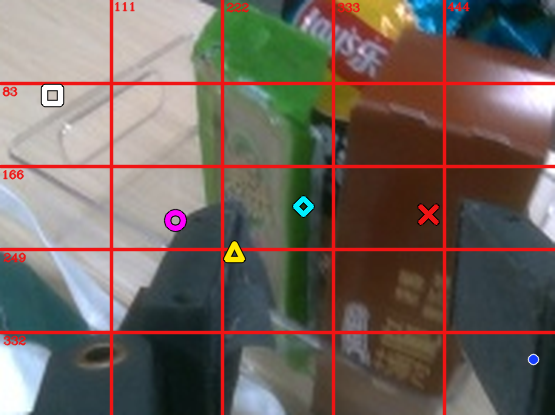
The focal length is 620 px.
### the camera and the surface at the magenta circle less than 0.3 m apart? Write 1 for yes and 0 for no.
0

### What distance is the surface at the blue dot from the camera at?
Approx. 0.073 m

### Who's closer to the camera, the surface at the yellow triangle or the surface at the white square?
The surface at the yellow triangle

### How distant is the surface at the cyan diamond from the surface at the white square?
Approx. 0.311 m

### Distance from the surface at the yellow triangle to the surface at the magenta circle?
Approx. 0.311 m

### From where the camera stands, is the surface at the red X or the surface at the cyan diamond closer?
The surface at the red X

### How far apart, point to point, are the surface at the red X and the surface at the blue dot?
Approx. 0.110 m

